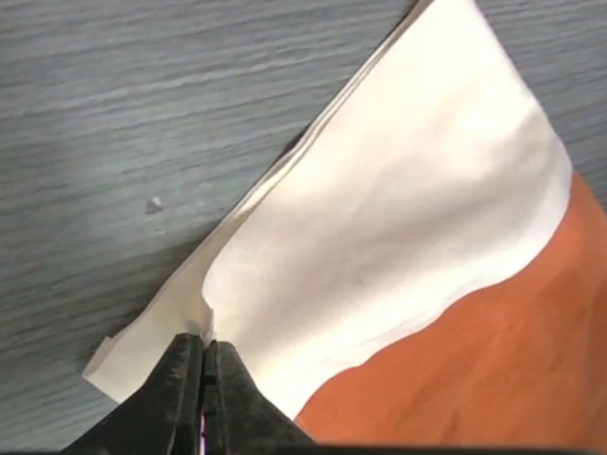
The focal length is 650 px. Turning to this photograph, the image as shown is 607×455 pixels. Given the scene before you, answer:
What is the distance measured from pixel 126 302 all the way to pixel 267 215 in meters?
0.045

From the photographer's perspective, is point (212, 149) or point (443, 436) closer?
point (212, 149)

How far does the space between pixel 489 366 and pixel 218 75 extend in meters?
0.140

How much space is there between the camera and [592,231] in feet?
0.810

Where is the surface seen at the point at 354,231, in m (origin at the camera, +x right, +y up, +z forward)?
(0.014, -0.002, 0.191)

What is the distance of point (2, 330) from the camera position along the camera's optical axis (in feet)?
0.476

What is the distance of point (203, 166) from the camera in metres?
0.167

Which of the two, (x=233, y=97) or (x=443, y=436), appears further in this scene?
(x=443, y=436)

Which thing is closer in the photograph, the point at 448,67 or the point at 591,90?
the point at 448,67

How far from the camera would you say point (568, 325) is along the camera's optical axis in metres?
0.250

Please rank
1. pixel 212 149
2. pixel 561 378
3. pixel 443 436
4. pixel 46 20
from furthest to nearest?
pixel 561 378 > pixel 443 436 > pixel 212 149 > pixel 46 20

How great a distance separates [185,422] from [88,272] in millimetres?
77

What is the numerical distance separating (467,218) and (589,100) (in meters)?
0.072

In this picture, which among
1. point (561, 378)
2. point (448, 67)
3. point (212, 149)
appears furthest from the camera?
point (561, 378)

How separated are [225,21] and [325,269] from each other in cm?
7.2

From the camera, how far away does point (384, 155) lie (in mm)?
194

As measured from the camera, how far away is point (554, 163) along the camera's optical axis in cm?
22.6

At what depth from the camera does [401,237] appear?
7.85 inches

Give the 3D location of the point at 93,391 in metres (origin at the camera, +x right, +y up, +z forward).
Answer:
(-0.055, -0.043, 0.160)

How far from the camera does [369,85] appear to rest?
190 millimetres

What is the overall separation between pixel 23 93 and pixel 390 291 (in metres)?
0.116

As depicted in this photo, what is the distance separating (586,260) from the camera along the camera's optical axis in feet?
0.809

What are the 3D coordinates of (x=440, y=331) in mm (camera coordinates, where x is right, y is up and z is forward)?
(44, -34, 218)
